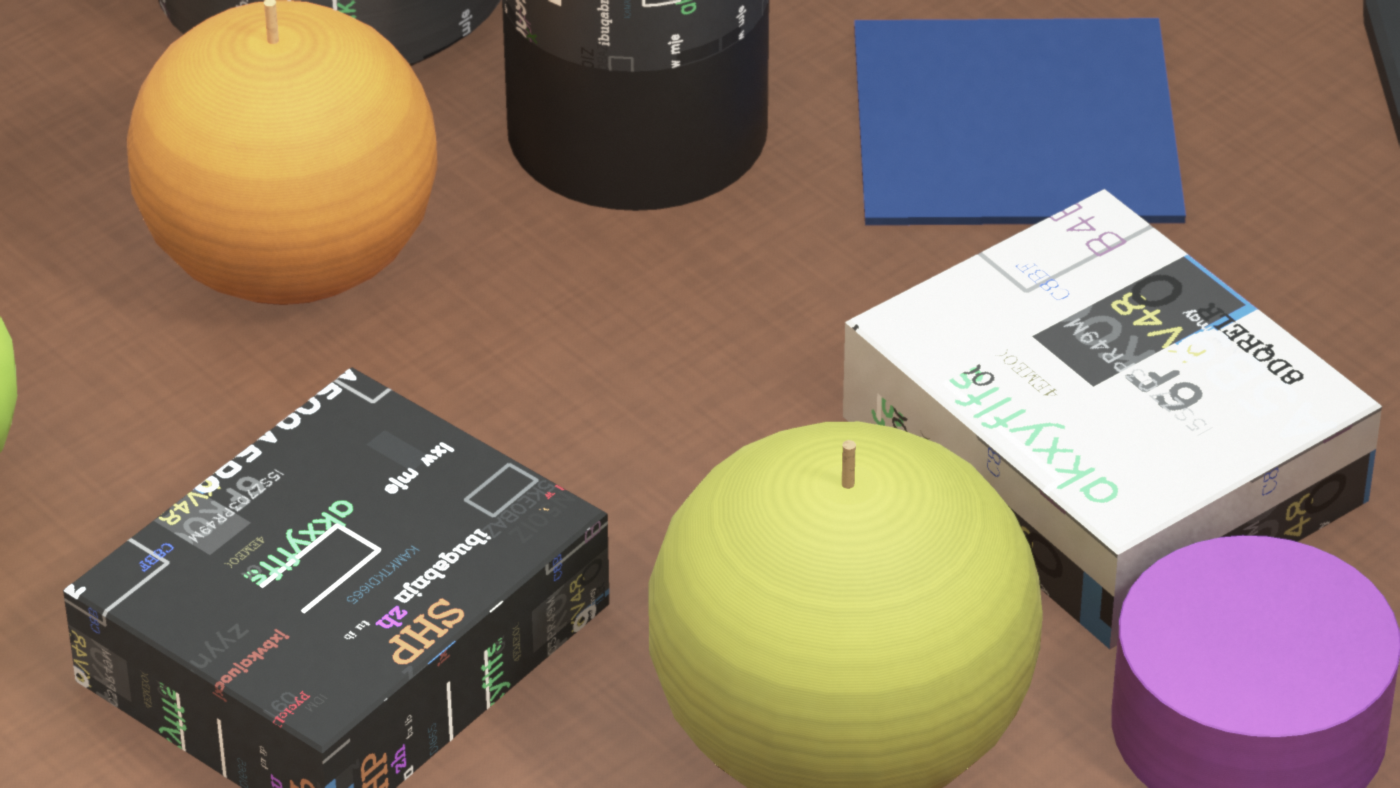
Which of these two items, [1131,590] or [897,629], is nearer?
[897,629]

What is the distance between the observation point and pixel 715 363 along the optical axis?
969 mm

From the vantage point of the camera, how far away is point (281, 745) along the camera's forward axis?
0.858 metres

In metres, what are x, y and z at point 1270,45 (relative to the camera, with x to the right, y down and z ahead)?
(0.134, -0.082, 1.051)

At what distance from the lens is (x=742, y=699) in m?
0.835

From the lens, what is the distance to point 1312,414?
0.915 metres

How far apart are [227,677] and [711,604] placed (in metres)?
0.098

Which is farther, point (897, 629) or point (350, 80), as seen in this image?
point (350, 80)

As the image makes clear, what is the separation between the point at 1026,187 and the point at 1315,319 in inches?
2.92

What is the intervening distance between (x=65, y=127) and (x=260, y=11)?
0.086 m

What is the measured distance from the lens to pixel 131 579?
882mm

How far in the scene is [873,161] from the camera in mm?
1016

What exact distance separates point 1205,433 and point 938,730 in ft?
0.360

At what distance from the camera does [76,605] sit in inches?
34.69

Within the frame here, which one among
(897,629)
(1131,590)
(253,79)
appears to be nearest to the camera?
(897,629)

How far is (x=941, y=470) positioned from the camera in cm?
84.9

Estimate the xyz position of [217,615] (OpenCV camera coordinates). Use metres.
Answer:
(-0.094, 0.043, 0.875)
